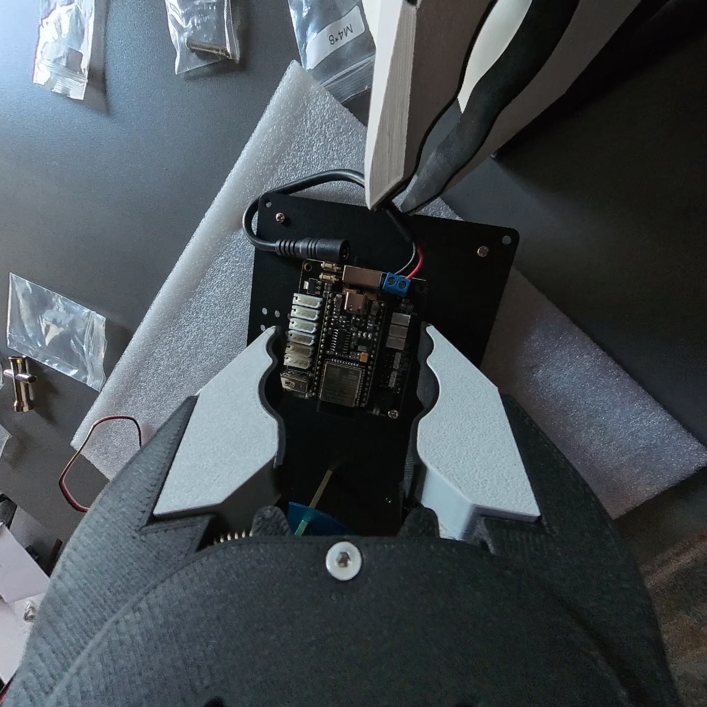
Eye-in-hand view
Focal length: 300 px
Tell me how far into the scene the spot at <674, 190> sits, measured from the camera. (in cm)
12.9 cm

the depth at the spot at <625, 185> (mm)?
132 mm

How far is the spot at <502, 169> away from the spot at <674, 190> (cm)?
7.1 cm

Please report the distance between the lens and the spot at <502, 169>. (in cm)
14.1 cm

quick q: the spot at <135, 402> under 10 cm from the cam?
no

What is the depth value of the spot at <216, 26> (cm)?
15.2 cm

